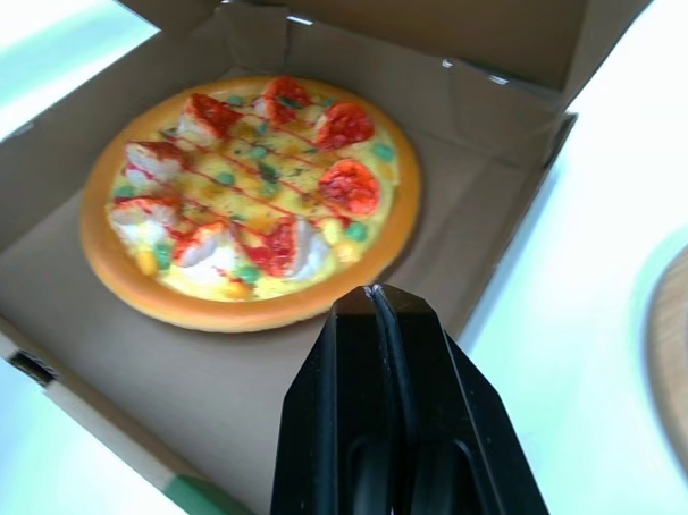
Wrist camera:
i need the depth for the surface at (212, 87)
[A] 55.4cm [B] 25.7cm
B
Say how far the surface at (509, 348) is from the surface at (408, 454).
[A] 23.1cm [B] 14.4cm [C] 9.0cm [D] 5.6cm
B
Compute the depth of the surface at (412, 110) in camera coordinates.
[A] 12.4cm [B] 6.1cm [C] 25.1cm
C
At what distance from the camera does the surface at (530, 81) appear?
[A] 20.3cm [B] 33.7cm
A
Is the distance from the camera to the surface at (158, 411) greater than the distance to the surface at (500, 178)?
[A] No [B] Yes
A
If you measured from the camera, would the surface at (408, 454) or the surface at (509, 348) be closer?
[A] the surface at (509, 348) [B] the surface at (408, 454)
B
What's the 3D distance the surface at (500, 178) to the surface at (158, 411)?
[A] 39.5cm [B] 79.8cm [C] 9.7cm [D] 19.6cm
D
